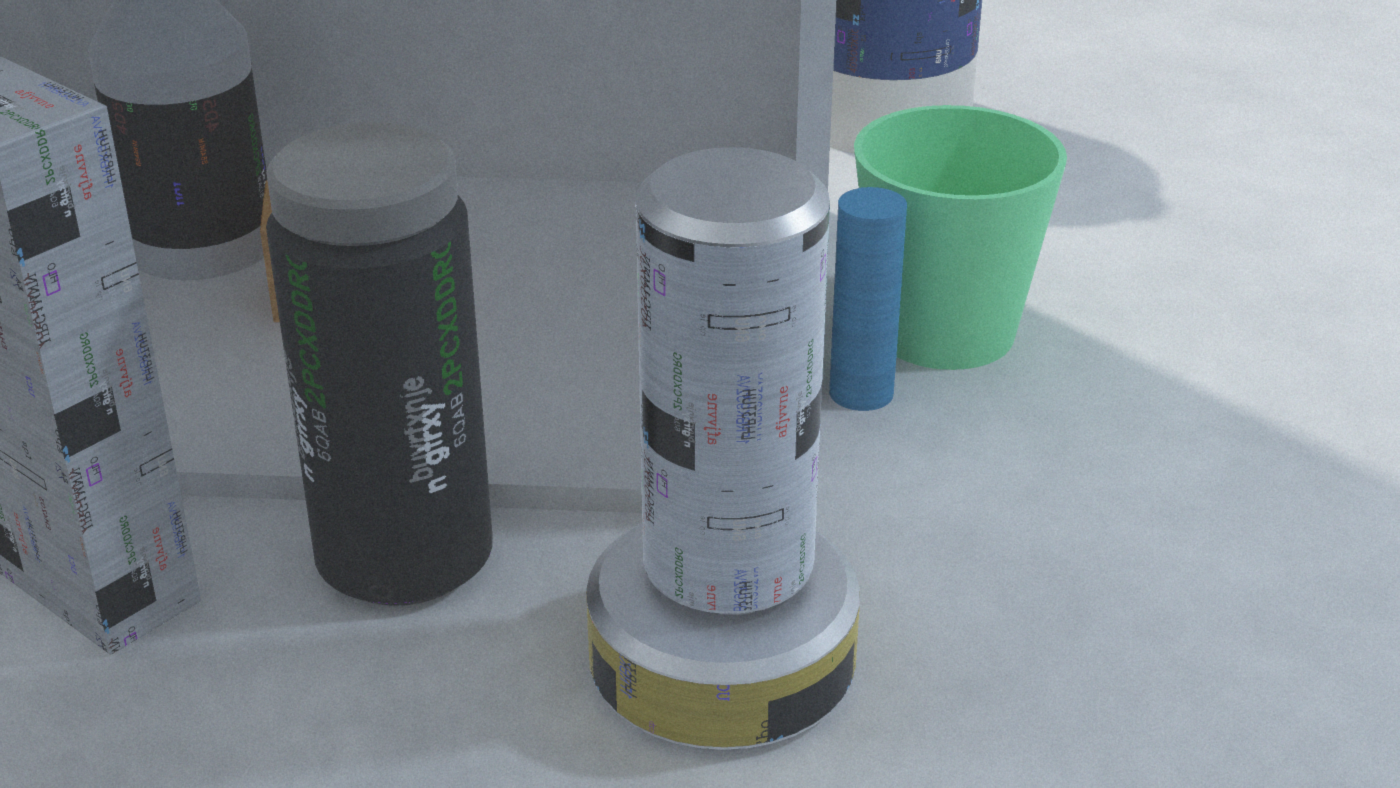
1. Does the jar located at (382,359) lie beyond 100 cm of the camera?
No
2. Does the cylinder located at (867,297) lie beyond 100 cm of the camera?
No
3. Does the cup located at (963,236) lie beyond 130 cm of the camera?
No
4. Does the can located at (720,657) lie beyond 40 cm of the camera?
Yes
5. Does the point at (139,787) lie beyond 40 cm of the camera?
Yes
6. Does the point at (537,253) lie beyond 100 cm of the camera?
No
